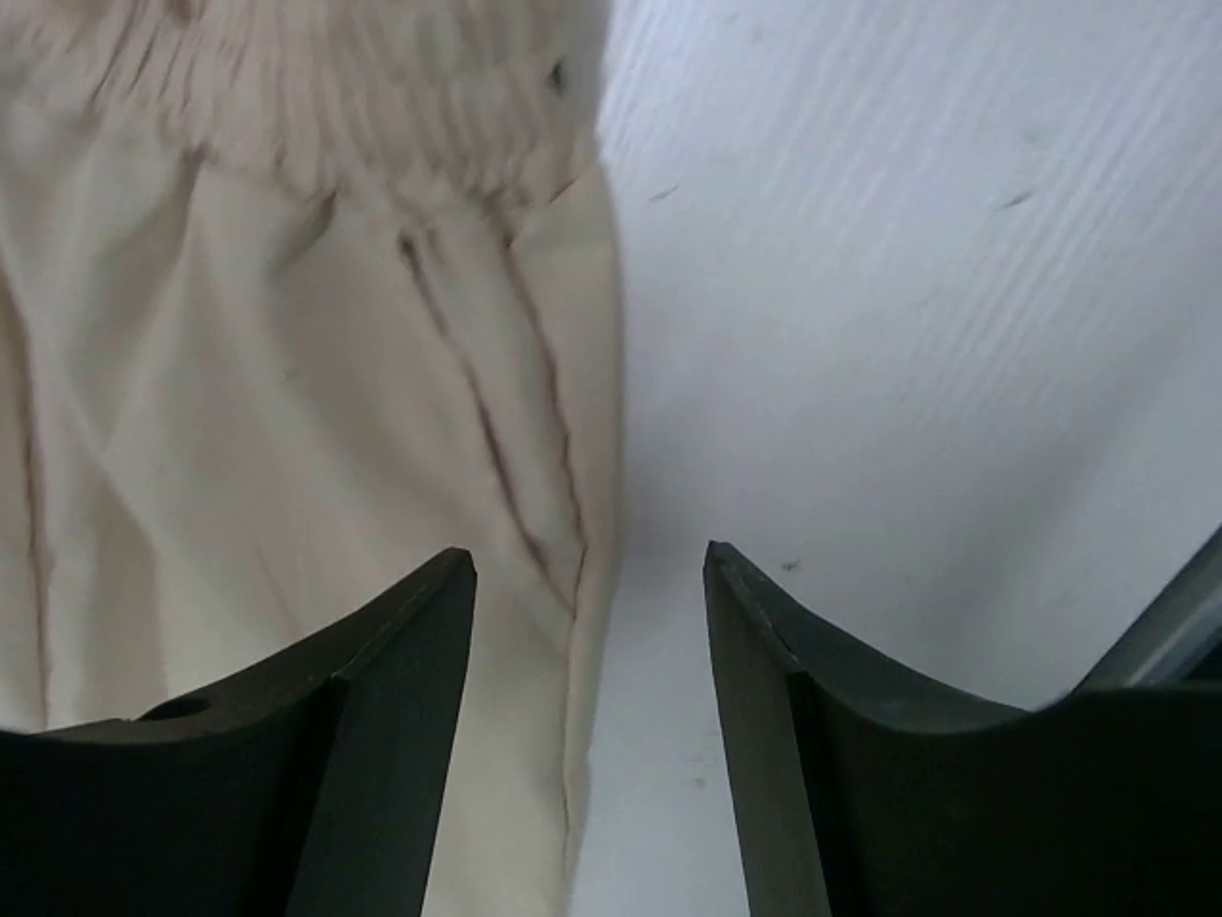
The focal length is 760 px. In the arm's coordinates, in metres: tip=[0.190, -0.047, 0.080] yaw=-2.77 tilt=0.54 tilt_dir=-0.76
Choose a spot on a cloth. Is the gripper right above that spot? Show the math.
Cloth: pixel (312, 297)
Spot straight below the gripper: (651, 453)
Error right in the picture ≈ -0.093 m
Error up in the picture ≈ 0.039 m
Picture right, in the arm's axes = (cos(yaw), sin(yaw)) = (cos(-2.77), sin(-2.77)) = (-0.932, -0.363)
Picture up, in the arm's axes = (-sin(yaw), cos(yaw)) = (0.363, -0.932)
Move = error right × picture right + error up × picture up = -0.093 × (-0.932, -0.363) + 0.039 × (0.363, -0.932) = (0.101, -0.003) m
Target = tip + move = (0.190, -0.047) + (0.101, -0.003) = (0.291, -0.050) m
Distance to move = √(0.101² + (-0.003)²) = 0.101 m
Lined up (within 0.02 m)? 0.101 ≥ 0.02, so no
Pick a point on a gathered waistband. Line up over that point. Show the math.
Gathered waistband: pixel (409, 106)
Spot straight below the gripper: (651, 453)
Error right in the picture ≈ -0.059 m
Error up in the picture ≈ 0.086 m
Picture right, in the arm's axes = (cos(yaw), sin(yaw)) = (cos(-2.77), sin(-2.77)) = (-0.932, -0.363)
Picture up, in the arm's axes = (-sin(yaw), cos(yaw)) = (0.363, -0.932)
Move = error right × picture right + error up × picture up = -0.059 × (-0.932, -0.363) + 0.086 × (0.363, -0.932) = (0.086, -0.059) m
Target = tip + move = (0.190, -0.047) + (0.086, -0.059) = (0.276, -0.106) m
Distance to move = √(0.086² + (-0.059)²) = 0.104 m
Lined up before the move (within 0.02 m)? 0.104 ≥ 0.02, so no
